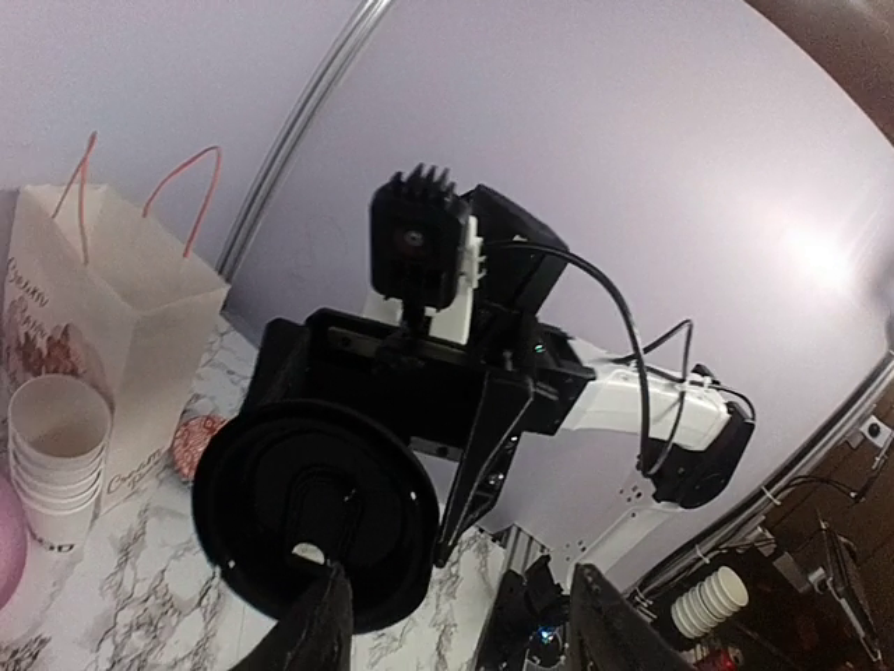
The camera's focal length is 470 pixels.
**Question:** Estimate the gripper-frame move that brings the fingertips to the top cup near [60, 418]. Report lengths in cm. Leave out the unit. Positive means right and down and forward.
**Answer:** [-32.5, 8.8, 17.5]

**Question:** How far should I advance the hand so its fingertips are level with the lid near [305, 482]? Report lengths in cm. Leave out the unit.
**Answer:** 5.9

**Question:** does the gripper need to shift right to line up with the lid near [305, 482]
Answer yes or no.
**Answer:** no

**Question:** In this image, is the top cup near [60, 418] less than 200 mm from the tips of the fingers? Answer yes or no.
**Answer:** no

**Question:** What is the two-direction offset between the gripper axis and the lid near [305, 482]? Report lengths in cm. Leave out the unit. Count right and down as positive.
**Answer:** [-5.4, 2.2]

